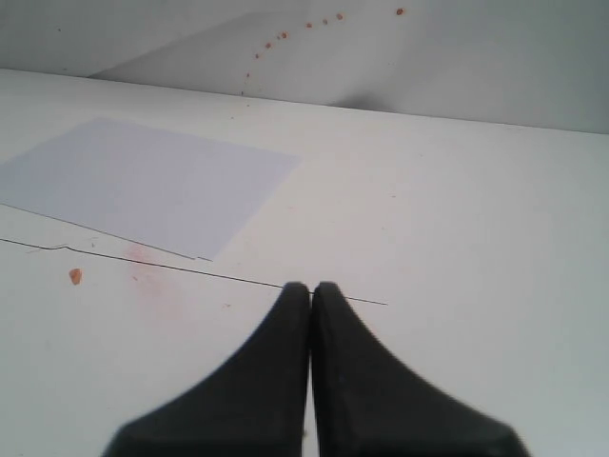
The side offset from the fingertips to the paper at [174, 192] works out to 13.3 cm to the left.
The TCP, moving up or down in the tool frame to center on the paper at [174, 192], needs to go 8.2 cm down.
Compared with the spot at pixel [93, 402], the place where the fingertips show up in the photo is higher.
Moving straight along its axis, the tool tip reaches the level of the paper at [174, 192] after 37.0 cm.
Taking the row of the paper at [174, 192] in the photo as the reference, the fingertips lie below it.
